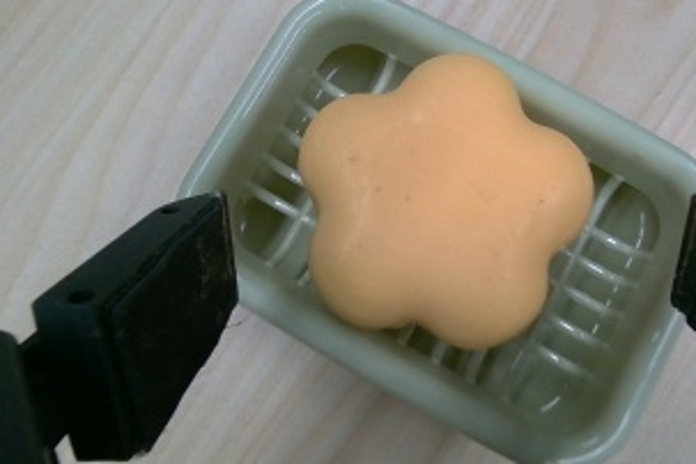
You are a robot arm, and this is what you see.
In this image, is the orange flower-shaped soap near (449, 187) narrower than 10 centimetres?
yes
In this image, is the pale green slotted soap dish near (543, 396) narrower than 4 centimetres?
no
Could you tell me how far apart the orange flower-shaped soap near (449, 187) and the pale green slotted soap dish near (543, 396) really are?
approx. 6.8 centimetres
Checking: how far is the orange flower-shaped soap near (449, 187) from my camera right now?
approx. 10.2 centimetres
Estimate the actual length of the pale green slotted soap dish near (543, 396).
approx. 12.2 centimetres
